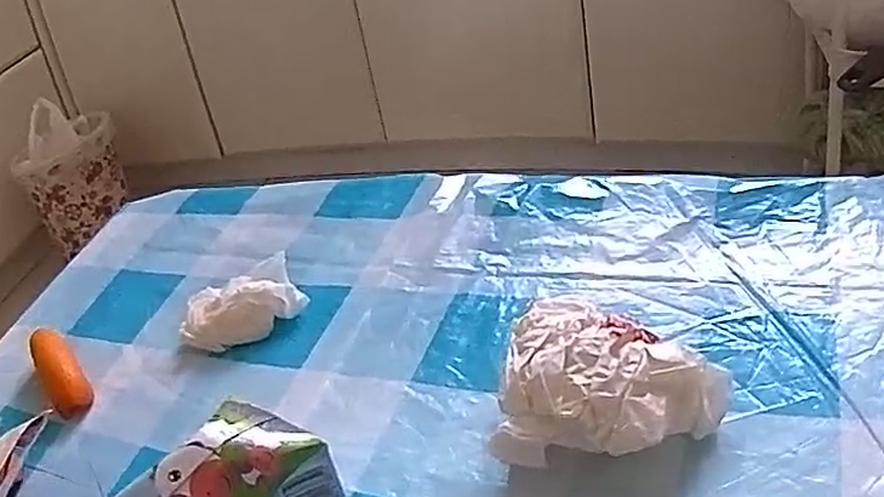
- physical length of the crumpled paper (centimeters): 7.7
